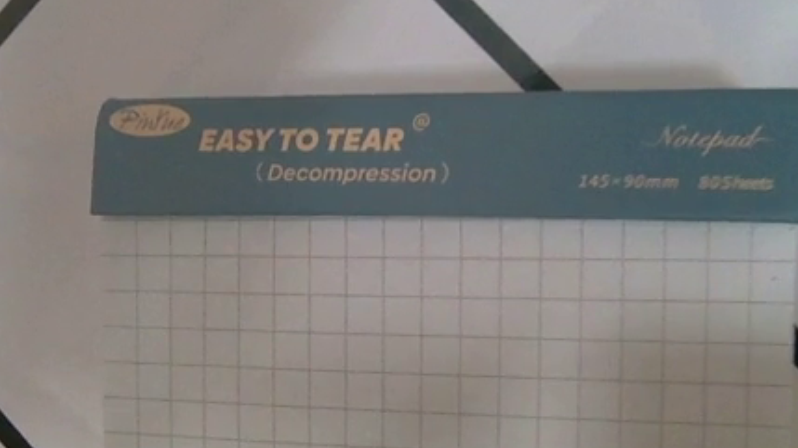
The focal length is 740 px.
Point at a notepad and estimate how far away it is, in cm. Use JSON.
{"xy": [449, 393], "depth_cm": 10.1}
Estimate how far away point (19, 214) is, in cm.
11.9
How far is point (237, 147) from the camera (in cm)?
10.5
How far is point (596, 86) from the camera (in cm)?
10.4
